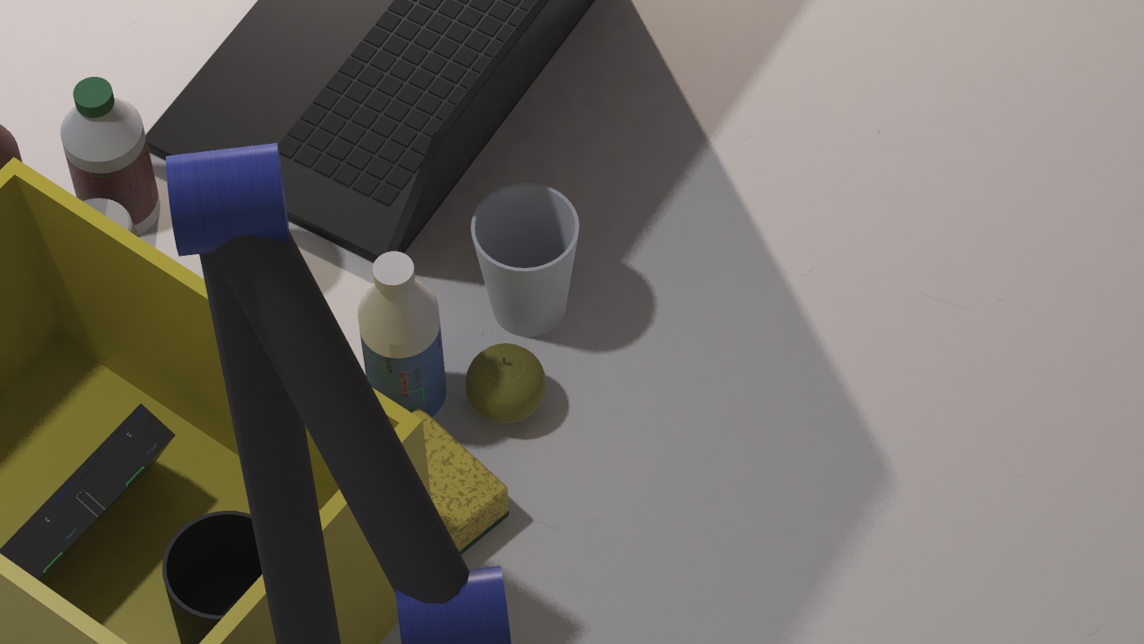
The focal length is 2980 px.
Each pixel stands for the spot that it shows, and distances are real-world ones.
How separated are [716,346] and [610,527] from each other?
0.182 metres

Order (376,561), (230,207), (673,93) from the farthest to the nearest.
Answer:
(673,93)
(376,561)
(230,207)

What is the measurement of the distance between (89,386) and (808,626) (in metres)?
0.589

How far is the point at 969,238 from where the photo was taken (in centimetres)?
238.3

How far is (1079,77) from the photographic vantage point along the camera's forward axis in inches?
97.30

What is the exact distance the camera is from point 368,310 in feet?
7.156

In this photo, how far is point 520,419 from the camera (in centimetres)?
227.3

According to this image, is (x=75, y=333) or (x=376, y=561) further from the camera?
(x=75, y=333)

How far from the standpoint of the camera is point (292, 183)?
2.409 m

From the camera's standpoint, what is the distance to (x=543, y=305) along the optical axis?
2.295 m

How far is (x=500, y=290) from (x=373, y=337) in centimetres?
13.6

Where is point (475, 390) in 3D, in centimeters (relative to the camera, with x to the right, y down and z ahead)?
(-7.4, 5.2, 226.1)

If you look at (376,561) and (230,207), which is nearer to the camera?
(230,207)

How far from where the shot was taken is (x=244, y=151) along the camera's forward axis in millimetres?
1540

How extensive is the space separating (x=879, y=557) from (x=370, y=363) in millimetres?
407

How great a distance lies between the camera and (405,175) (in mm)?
2410

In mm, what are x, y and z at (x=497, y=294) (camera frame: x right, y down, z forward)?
(-58, -21, 2291)

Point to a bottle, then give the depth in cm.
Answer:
(403, 337), 218.1 cm
